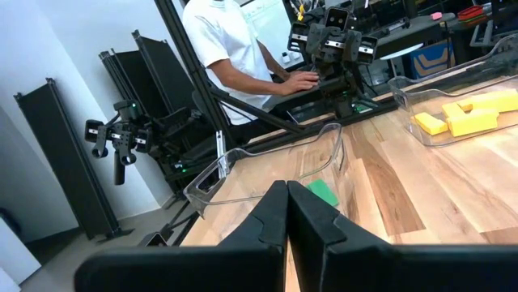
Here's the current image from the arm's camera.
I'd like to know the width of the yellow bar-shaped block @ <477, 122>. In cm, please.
3.4cm
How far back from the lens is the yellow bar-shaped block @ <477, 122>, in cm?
44.8cm
